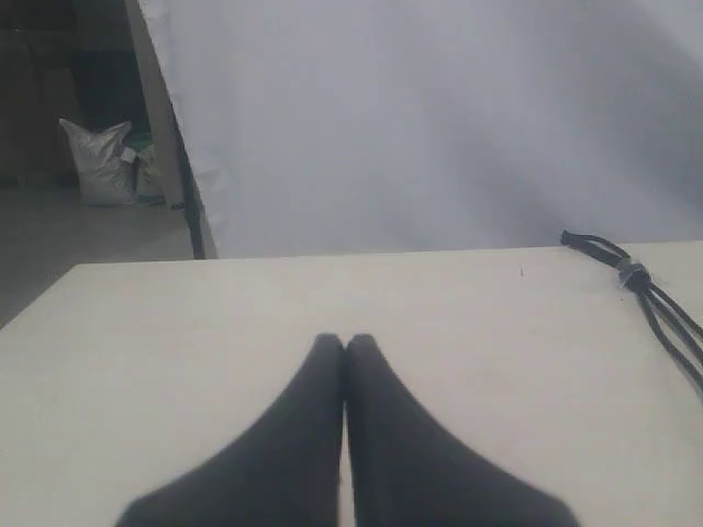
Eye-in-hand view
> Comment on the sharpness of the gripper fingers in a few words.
Slightly blurry and soft
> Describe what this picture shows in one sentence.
A robot gripper's two dark fingers point over a pale, mostly bare tabletop with a bundled black cord on the right, a light hanging sheet behind it and some sacks on the floor in the background.
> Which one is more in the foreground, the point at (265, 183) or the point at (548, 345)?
the point at (548, 345)
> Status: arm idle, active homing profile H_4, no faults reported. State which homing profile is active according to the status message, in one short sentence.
The active homing profile is H_4.
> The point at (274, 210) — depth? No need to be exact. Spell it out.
one thousand thirty millimetres
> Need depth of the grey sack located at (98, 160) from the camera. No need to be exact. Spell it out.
two thousand seven hundred seventy-eight millimetres
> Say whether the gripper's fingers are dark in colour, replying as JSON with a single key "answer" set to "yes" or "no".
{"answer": "yes"}
